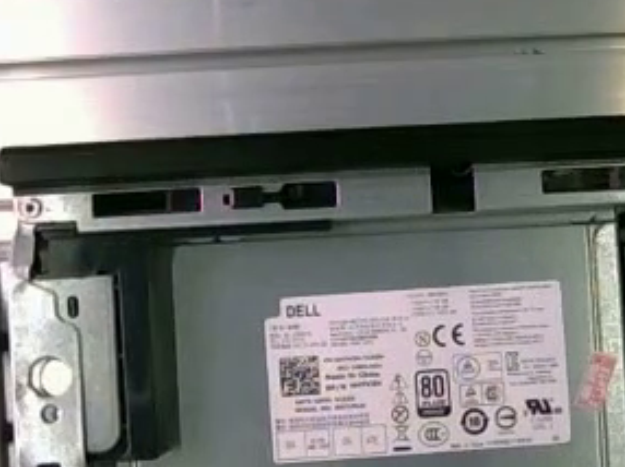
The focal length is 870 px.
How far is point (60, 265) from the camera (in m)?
0.213
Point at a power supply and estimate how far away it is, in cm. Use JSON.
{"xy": [387, 382], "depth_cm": 22.4}
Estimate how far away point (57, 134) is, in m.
0.383
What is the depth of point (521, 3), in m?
0.389
